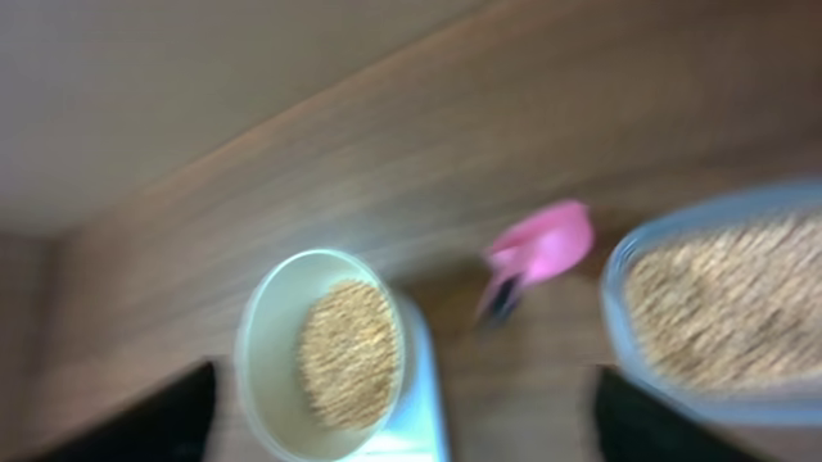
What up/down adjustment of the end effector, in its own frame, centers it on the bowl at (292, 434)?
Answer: 9.1 inches down
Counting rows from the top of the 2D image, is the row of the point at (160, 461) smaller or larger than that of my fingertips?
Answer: larger
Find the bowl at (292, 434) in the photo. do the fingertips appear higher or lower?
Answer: higher
